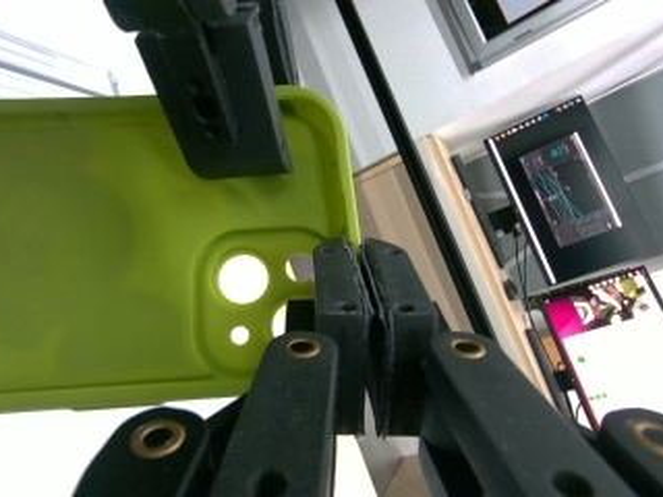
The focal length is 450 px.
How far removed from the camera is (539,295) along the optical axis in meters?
1.68

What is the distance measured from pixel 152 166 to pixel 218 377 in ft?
0.16

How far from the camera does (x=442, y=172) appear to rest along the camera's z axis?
140.4 cm

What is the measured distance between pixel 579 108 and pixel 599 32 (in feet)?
1.44

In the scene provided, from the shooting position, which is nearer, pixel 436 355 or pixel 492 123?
pixel 436 355

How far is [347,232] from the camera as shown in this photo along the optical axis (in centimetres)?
10.1

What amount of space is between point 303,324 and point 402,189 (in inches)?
57.08

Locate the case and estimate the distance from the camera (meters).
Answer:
(34,257), 0.096 meters

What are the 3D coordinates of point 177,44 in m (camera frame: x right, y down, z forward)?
(-0.031, -0.040, 0.088)

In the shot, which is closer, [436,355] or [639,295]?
[436,355]

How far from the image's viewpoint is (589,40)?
1.24 m

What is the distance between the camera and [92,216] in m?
0.10

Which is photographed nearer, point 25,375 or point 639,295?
point 25,375

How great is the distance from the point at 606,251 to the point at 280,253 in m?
1.80

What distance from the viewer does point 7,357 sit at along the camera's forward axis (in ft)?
0.30

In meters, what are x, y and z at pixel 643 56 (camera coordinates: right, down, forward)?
(1.034, -0.637, 1.520)

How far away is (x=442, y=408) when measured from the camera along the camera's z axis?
2.48 inches

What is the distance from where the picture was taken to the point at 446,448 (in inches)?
2.65
